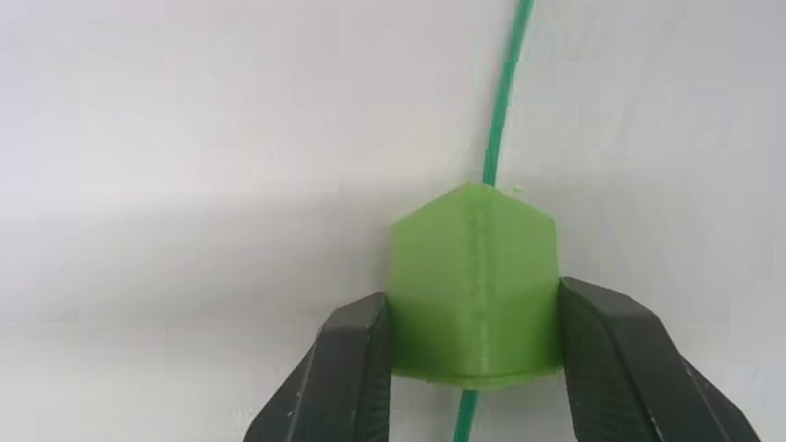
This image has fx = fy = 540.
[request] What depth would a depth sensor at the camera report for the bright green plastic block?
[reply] 3.3 inches.
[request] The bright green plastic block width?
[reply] 1.1 inches.
